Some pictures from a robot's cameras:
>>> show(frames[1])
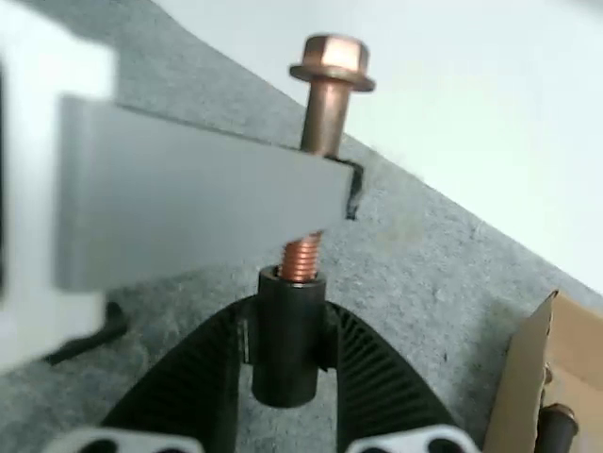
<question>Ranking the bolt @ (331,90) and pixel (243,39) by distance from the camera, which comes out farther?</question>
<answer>pixel (243,39)</answer>
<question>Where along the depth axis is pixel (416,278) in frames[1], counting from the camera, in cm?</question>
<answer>Close to 33.9 centimeters.</answer>
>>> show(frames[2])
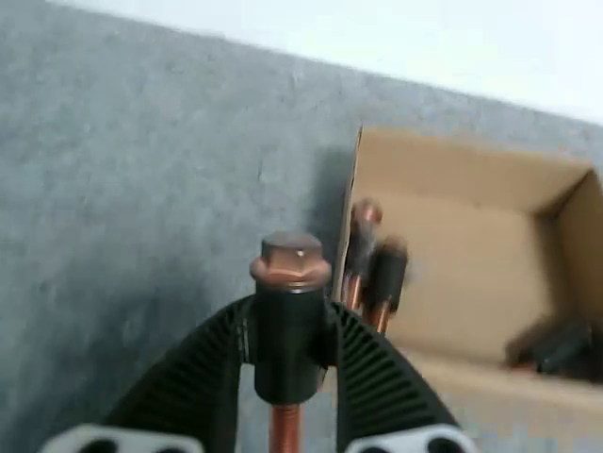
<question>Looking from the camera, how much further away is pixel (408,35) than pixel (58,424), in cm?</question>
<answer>Estimated 18.2 centimeters.</answer>
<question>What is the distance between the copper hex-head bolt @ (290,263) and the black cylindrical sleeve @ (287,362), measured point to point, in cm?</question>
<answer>They're about 2.8 centimeters apart.</answer>
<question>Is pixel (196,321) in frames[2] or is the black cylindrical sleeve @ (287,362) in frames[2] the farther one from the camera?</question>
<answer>The more distant is pixel (196,321) in frames[2].</answer>
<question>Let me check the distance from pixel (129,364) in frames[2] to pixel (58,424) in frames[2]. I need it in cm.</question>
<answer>Somewhere around 4.0 centimeters.</answer>
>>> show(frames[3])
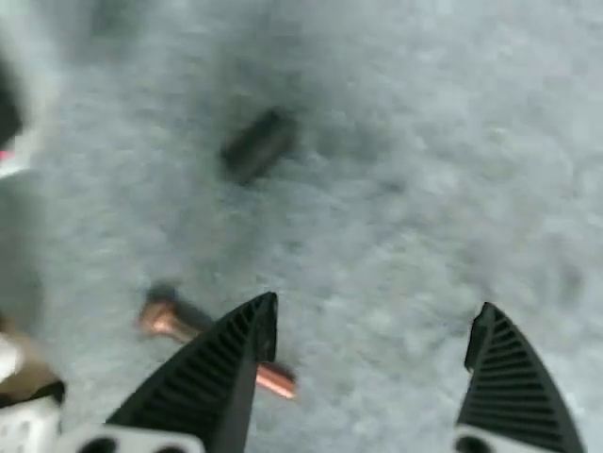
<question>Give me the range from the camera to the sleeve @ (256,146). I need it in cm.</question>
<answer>Close to 18.6 centimeters.</answer>
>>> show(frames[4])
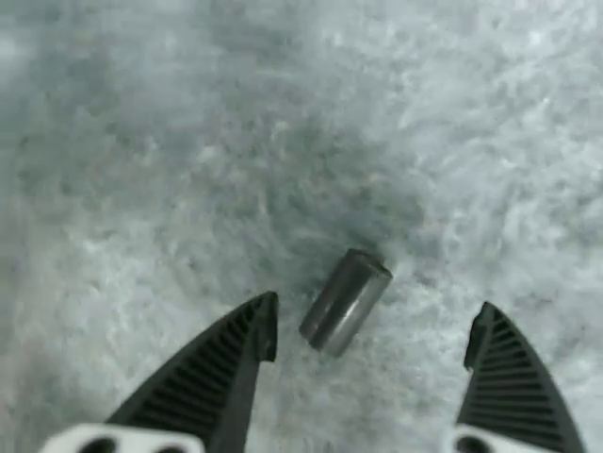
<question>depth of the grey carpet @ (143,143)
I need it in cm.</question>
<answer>Depth: 17.7 centimeters.</answer>
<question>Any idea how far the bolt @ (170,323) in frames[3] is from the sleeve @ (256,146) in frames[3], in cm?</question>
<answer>It's about 8.6 centimeters.</answer>
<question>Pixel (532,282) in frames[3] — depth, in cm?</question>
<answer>19.2 centimeters or so.</answer>
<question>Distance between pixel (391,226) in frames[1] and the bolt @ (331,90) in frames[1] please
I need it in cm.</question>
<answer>My estimate is 29.5 centimeters.</answer>
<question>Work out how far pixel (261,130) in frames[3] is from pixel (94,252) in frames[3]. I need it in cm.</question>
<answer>Estimated: 9.7 centimeters.</answer>
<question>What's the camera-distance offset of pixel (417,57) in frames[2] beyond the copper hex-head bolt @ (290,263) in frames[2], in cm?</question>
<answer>It's 28.4 centimeters deeper.</answer>
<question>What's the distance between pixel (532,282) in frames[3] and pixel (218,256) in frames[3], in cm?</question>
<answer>That's roughly 14.3 centimeters.</answer>
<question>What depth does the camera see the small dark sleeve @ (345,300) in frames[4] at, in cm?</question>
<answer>I'd say 14.5 centimeters.</answer>
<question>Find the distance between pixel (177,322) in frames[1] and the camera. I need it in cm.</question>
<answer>Approximately 23.3 centimeters.</answer>
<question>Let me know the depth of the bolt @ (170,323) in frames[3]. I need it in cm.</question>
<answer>Approximately 18.6 centimeters.</answer>
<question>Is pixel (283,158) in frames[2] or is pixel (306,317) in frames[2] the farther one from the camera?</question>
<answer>It would be pixel (283,158) in frames[2].</answer>
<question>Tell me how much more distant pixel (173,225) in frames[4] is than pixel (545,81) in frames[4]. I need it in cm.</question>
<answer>I'd say 3.2 centimeters.</answer>
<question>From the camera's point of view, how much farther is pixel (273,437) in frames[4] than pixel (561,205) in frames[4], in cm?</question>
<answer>My estimate is 2.4 centimeters.</answer>
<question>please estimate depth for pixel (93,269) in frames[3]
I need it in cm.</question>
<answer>It's about 19.9 centimeters away.</answer>
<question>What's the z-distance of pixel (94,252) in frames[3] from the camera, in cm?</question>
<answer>Roughly 19.9 centimeters.</answer>
